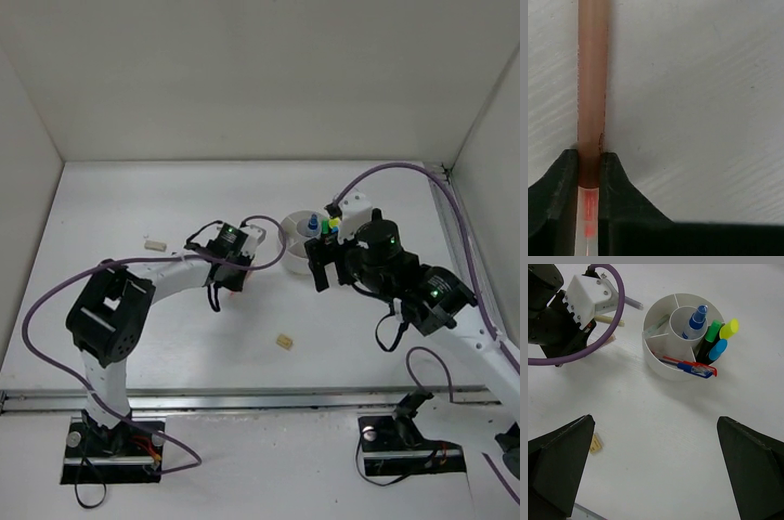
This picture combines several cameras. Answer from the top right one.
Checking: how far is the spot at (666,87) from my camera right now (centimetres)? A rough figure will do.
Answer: 14 cm
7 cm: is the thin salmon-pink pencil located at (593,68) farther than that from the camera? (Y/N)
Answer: Y
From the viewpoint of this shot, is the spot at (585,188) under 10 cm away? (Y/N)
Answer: N
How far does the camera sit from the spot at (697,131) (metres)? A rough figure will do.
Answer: 0.15 m
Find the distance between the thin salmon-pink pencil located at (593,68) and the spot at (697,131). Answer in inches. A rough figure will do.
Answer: 2 in
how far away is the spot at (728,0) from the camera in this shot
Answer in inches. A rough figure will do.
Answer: 5 in
